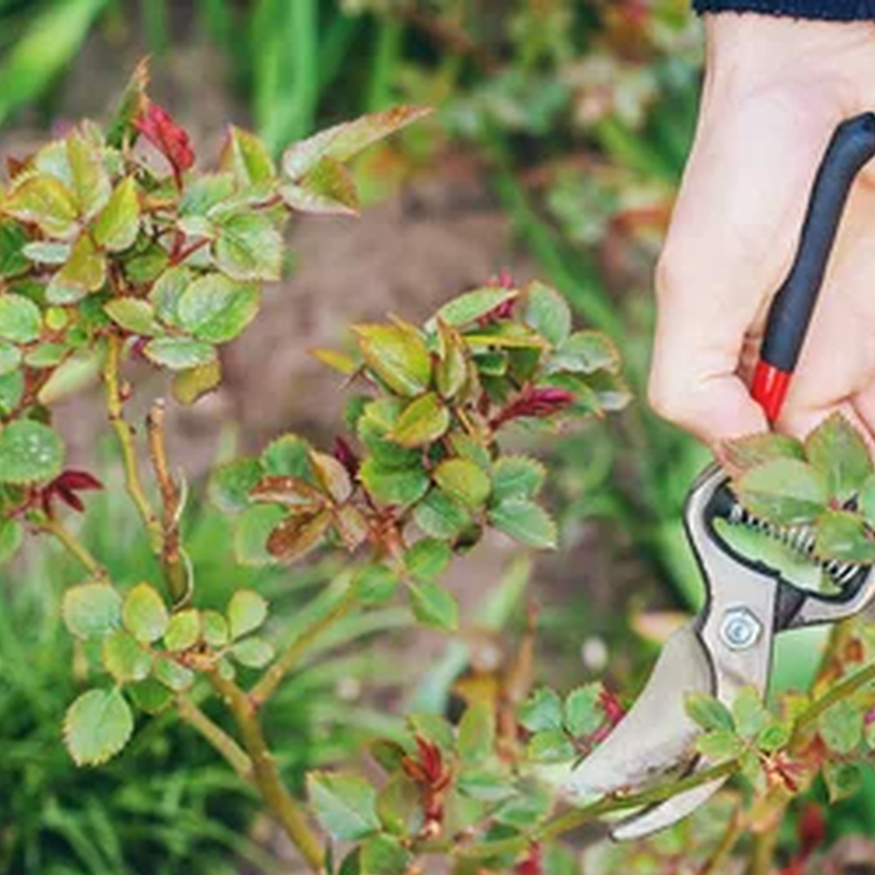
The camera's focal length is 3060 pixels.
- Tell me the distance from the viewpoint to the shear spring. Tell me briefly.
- Roughly 81.4 centimetres from the viewpoint.
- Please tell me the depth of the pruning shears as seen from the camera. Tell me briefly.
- Maybe 82.6 centimetres.
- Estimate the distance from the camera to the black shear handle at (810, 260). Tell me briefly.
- It's roughly 84.7 centimetres from the lens.
